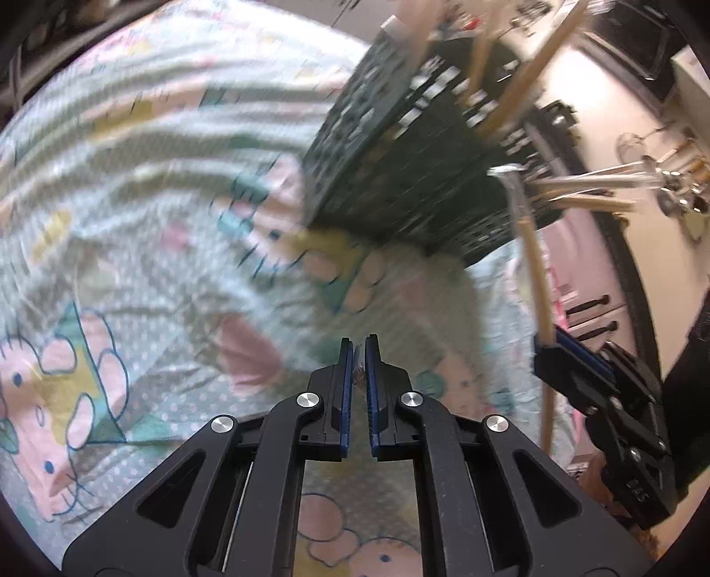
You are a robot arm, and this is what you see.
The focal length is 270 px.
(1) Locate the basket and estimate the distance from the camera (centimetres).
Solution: (399, 177), 13 cm
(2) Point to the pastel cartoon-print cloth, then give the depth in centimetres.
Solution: (133, 222), 10 cm
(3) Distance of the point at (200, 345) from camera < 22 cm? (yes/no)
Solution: yes
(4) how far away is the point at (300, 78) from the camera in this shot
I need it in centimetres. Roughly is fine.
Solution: 23 cm
